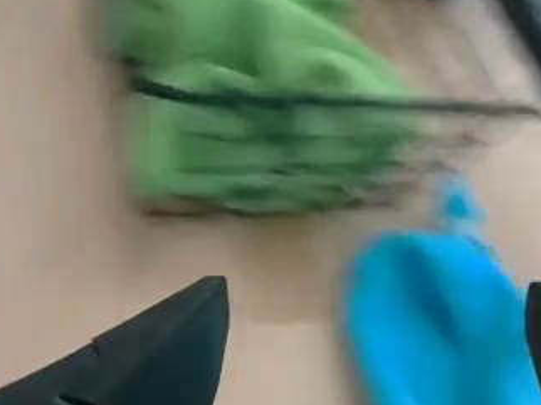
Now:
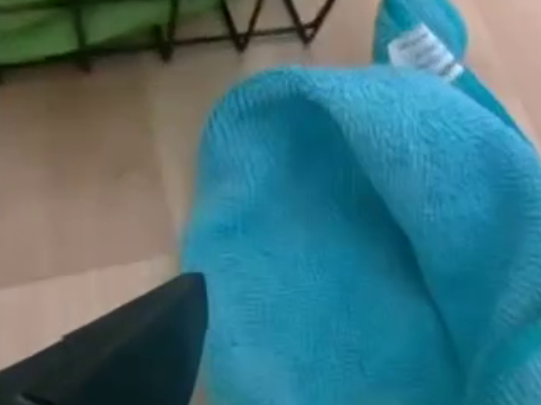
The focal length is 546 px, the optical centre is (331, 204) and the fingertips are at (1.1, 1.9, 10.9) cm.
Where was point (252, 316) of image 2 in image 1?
[387, 352]
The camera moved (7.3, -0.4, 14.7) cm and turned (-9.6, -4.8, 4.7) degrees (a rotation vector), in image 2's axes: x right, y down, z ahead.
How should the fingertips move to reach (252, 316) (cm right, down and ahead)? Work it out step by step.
Match in image 1: (387, 352)
Lens distortion: small
Without the rotation = (387, 352) rotated by (9.6, 4.8, -4.7) degrees = (439, 252)
Shift in x = 439 − 252 = 187 px
Pixels from centre = 439 − 331 = 108 px
Depth = (focal length × move right − pixels from centre × move ahead) ÷ shift = (546 × 7.3 − 108 × 14.7) ÷ 187 = (3985.8 − 1587.6) ÷ 187 = 2398.2 ÷ 187 = 12.8 cm
Right of the camera = (x − centre x) × depth ÷ focal length = (252 − 331) × 12.8 ÷ 546 = -1.9 cm
Down from the camera = (y − centre y) × depth ÷ focal length = (316 − 204) × 12.8 ÷ 546 = 2.6 cm
From the fingertips = (right, down, depth) − fingertips = (-1.9, 2.6, 12.8) − (1.1, 1.9, 10.9) = (-3.0, 0.7, 1.9) cm
Between the fingers? maybe
